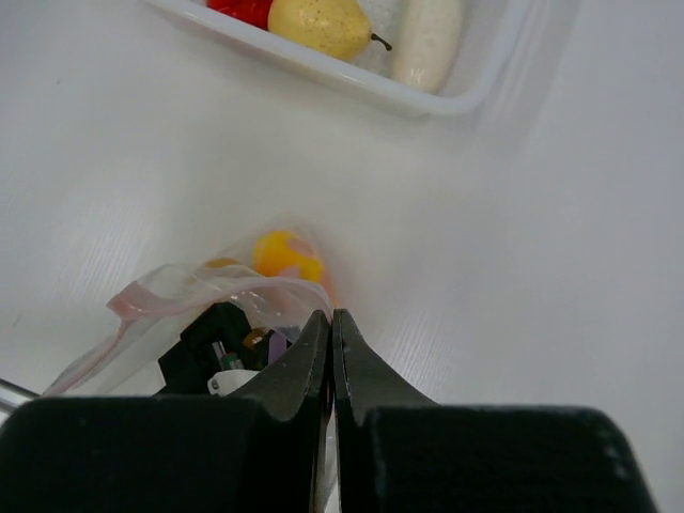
- Depth of pixel (417, 376) from the viewer? No need to be exact.
- Around 386 millimeters
- how far between pixel (417, 376) and pixel (299, 210)
No need to be exact.
- Around 190 millimeters
- What depth does the camera see pixel (357, 197) at? No need to be exact.
- Around 401 millimeters
- Does pixel (196, 350) lie farther from the camera than pixel (299, 210)? Reply YES or NO.
- NO
- Say the depth of pixel (145, 150). No need to be exact.
- Around 398 millimeters
